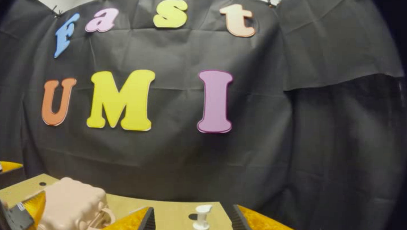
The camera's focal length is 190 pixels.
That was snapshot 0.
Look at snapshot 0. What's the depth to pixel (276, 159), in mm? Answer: About 921 millimetres.
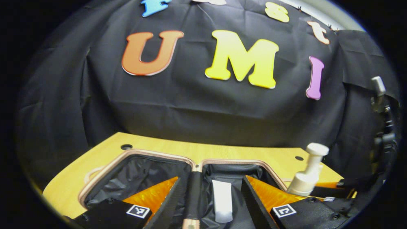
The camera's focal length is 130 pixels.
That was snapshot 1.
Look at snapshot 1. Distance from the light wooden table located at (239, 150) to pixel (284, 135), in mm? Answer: Roughly 287 millimetres in a straight line.
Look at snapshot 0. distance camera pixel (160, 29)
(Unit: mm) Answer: 907 millimetres from the camera.
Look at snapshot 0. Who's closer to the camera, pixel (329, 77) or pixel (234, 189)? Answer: The closer one is pixel (329, 77).
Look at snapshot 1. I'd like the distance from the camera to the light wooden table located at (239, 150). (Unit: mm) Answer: It's 556 millimetres away.
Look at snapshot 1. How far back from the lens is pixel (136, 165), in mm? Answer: 297 millimetres, roughly.
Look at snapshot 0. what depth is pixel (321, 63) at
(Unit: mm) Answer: About 739 millimetres.
